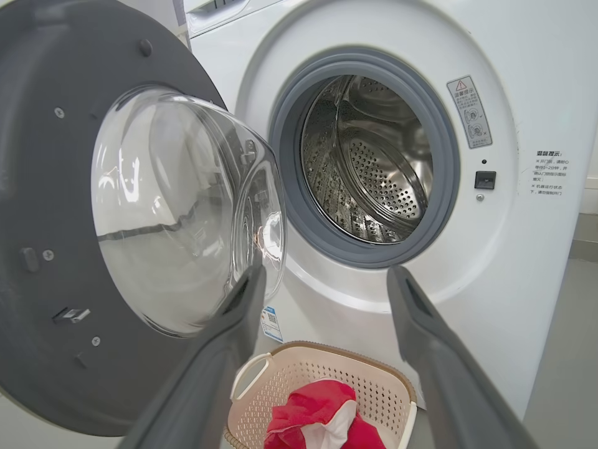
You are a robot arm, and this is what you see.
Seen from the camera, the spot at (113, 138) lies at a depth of 25.4 centimeters.
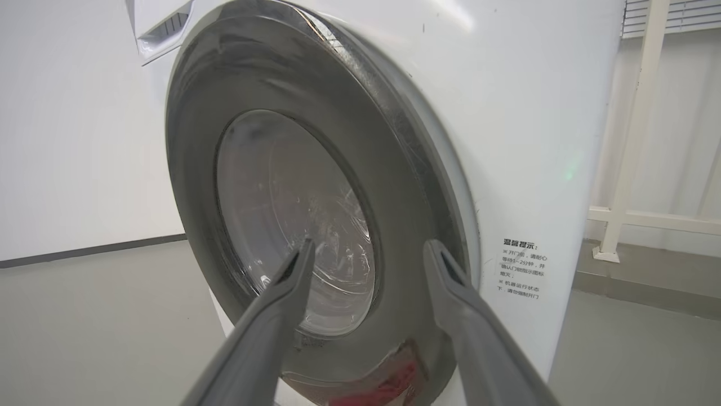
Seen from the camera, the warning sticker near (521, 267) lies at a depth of 19.7 centimeters.
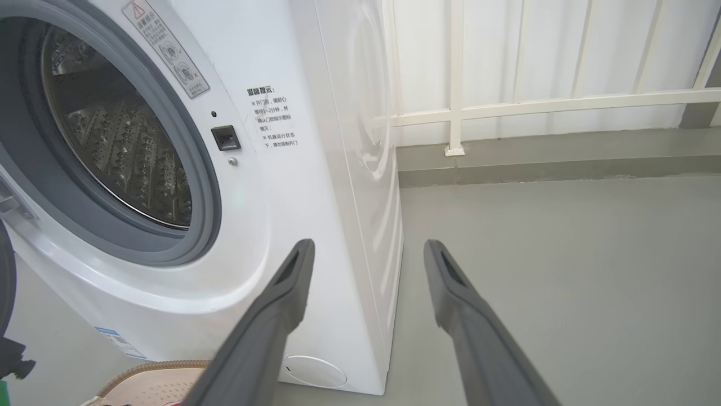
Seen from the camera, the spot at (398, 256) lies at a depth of 61.0 centimeters.
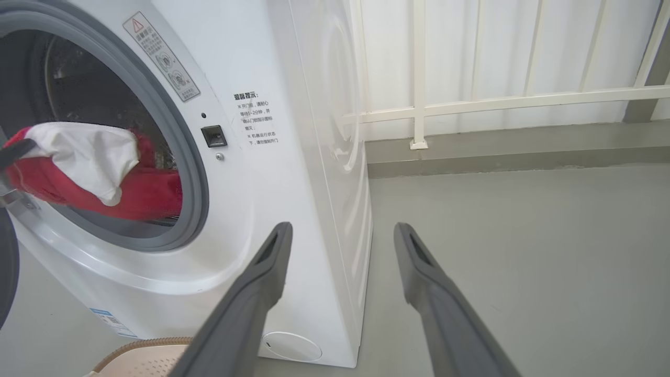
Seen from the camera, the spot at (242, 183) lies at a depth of 27.7 centimeters.
